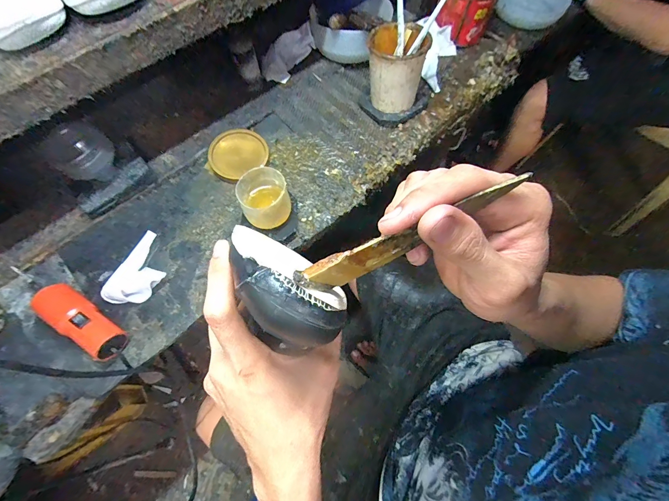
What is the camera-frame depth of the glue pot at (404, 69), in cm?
51.4
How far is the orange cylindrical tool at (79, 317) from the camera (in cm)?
40.2
